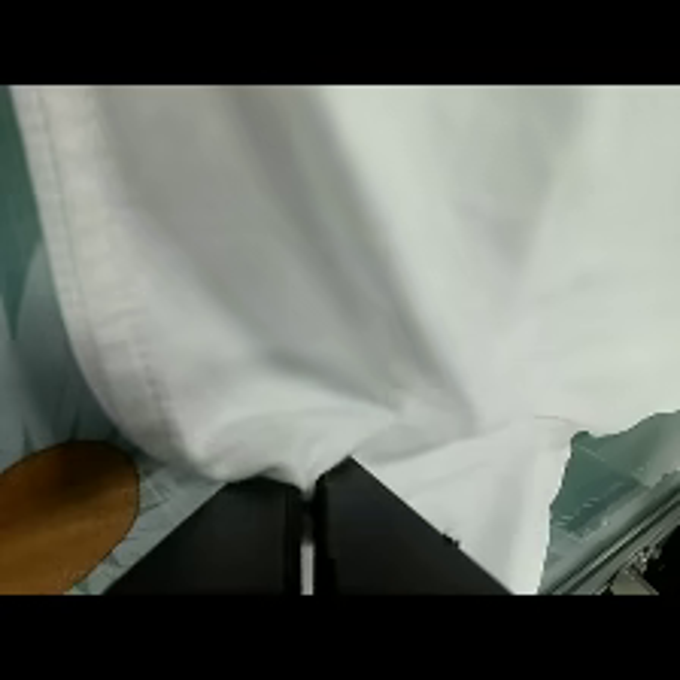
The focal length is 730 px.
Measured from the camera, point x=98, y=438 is 5.4 in away.
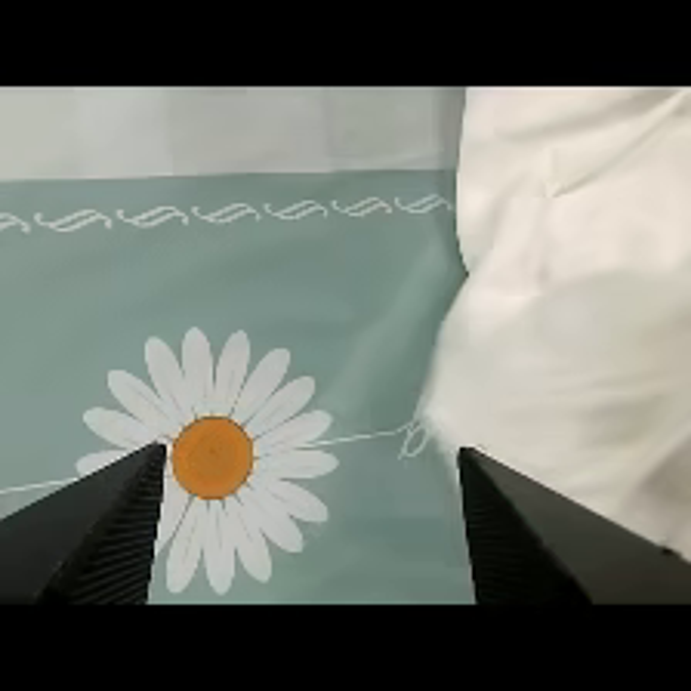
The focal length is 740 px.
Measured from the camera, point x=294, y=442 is 14.0 in away.
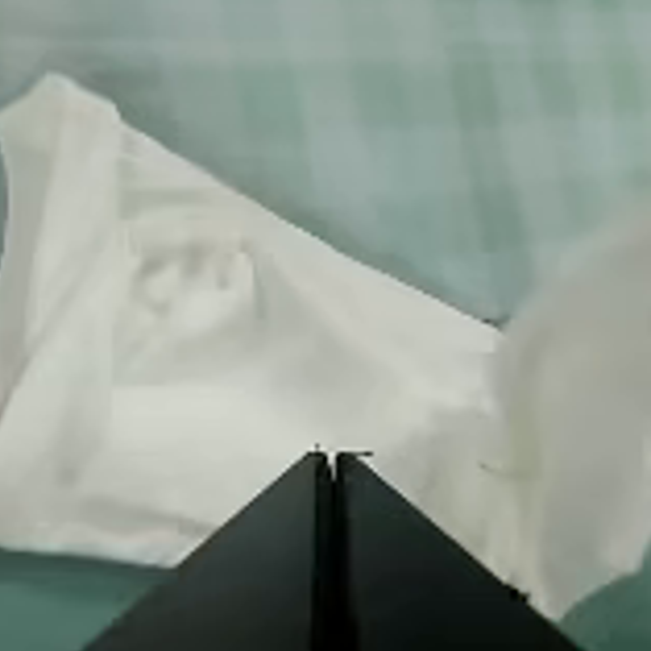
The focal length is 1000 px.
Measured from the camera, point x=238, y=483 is 18.3 in away.
